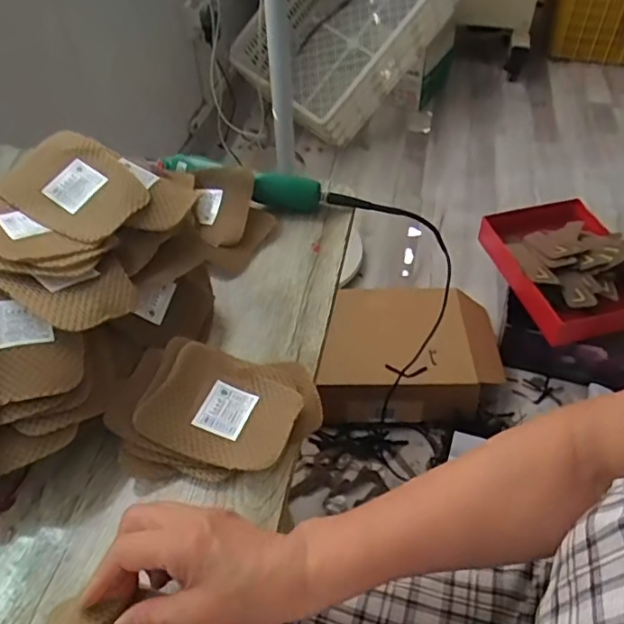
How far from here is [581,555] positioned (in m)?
0.275

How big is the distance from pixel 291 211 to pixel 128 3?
1380mm

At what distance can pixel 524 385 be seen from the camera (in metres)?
1.159

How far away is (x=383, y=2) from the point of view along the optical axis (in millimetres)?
1805

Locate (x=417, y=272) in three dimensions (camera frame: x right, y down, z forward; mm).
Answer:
(271, -100, 1435)

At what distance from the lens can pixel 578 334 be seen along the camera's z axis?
1057mm

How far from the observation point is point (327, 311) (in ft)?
1.941

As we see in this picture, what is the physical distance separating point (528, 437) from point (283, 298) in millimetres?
311

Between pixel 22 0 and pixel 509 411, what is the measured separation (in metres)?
1.716

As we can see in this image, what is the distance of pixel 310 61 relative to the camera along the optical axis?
76.25 inches

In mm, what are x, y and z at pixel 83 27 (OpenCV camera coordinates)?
(-647, -807, 1631)

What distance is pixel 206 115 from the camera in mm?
1787

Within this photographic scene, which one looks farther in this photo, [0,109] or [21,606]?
[0,109]

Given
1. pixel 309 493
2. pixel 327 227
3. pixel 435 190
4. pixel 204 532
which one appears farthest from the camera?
pixel 435 190

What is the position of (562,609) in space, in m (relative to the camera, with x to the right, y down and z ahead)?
(0.122, 0.145, 0.273)

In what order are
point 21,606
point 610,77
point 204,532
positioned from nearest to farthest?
point 204,532
point 21,606
point 610,77

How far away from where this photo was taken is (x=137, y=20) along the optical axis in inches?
68.35

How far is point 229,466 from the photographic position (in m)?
0.449

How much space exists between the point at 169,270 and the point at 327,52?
1.590m

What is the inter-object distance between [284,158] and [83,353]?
903mm

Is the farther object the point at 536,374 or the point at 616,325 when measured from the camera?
the point at 536,374

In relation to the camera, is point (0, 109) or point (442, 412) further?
point (0, 109)

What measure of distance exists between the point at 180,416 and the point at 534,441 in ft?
0.909
